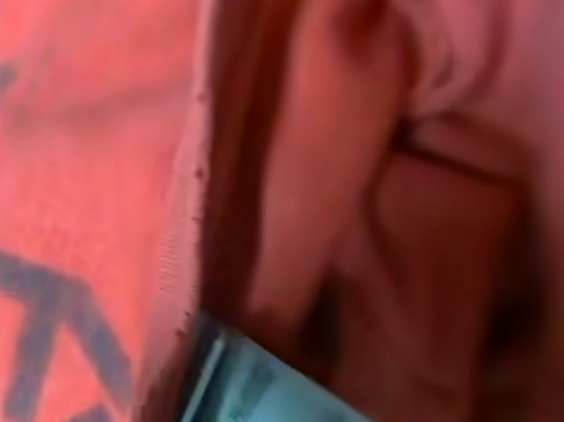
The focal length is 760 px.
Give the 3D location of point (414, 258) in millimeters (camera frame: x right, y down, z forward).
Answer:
(21, 8, 127)

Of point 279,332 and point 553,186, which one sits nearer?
point 279,332

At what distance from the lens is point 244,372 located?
0.324 feet

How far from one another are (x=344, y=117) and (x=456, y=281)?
35mm

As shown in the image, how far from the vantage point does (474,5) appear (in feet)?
0.418

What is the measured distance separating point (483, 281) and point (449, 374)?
1.7 centimetres

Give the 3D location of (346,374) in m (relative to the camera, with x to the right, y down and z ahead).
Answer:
(0.010, 0.026, 0.120)

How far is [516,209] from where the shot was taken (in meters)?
0.135

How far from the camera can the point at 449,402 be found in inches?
5.06

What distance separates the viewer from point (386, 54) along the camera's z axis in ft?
0.402

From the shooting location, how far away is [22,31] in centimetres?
12.7

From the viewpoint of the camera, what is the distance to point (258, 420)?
0.321 ft

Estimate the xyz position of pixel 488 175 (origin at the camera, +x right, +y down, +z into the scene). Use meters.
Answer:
(0.033, -0.006, 0.133)

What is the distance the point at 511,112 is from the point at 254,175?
0.047 m

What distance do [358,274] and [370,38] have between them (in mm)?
36

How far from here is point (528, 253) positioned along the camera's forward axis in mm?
135

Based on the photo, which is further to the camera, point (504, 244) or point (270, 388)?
point (504, 244)

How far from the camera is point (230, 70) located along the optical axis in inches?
4.35

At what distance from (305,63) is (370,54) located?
1.1cm

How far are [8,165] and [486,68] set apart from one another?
0.080 meters
